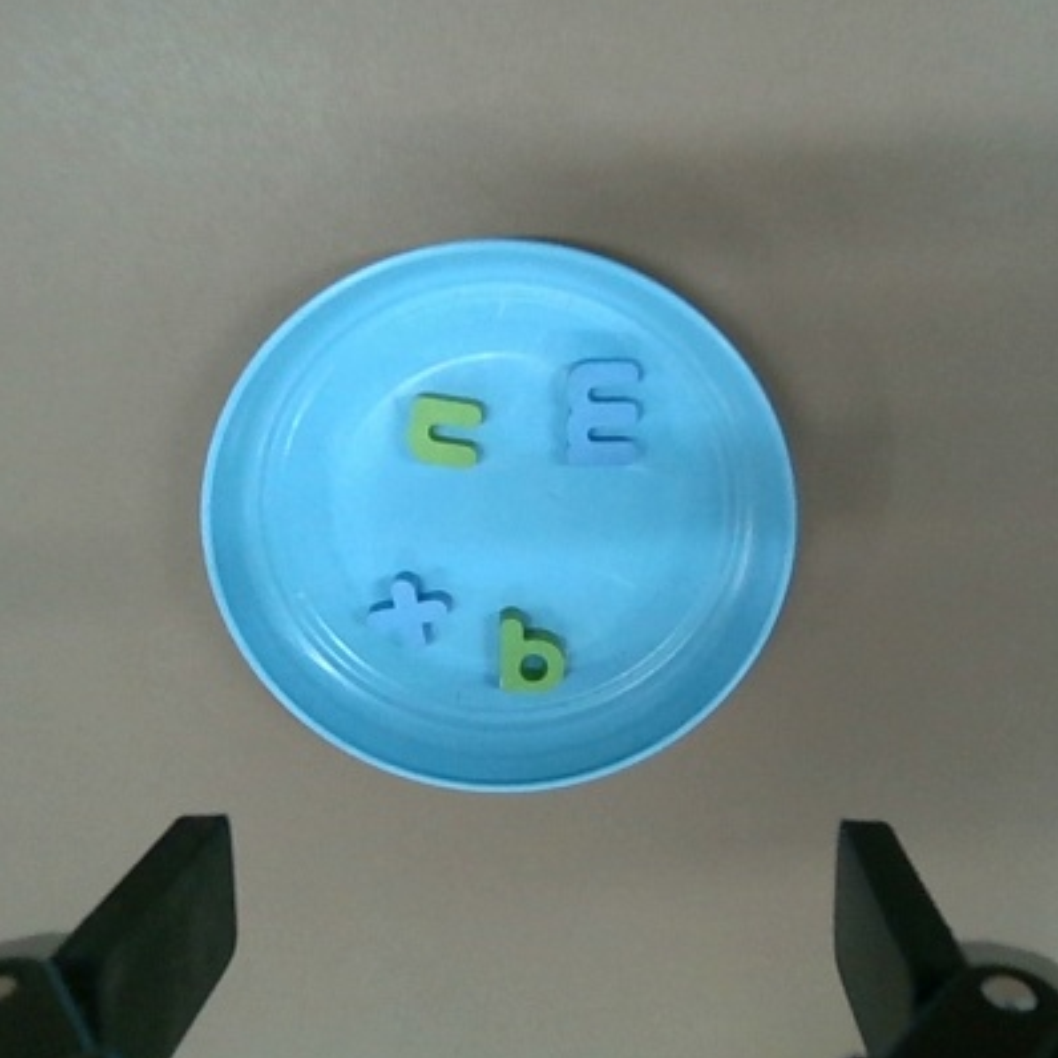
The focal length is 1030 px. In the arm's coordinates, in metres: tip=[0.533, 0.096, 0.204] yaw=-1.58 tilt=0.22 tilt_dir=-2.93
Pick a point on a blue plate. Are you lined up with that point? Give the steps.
Blue plate: at (498, 503)
Going straight down, the gripper lands at: (539, 490)
Error right in the picture ≈ -0.015 m
Error up in the picture ≈ -0.004 m
Picture right, in the arm's axes = (cos(yaw), sin(yaw)) = (cos(-1.58), sin(-1.58)) = (-0.009, -1.000)
Picture up, in the arm's axes = (-sin(yaw), cos(yaw)) = (1.000, -0.009)
Move = error right × picture right + error up × picture up = -0.015 × (-0.009, -1.000) + (-0.004) × (1.000, -0.009) = (-0.004, 0.015) m
Goal = tip + move = (0.533, 0.096) + (-0.004, 0.015) = (0.529, 0.111) m
Length of the move = √((-0.004)² + 0.015²) = 0.016 m
Lined up (within 0.02 m)? 0.016 < 0.02, so yes
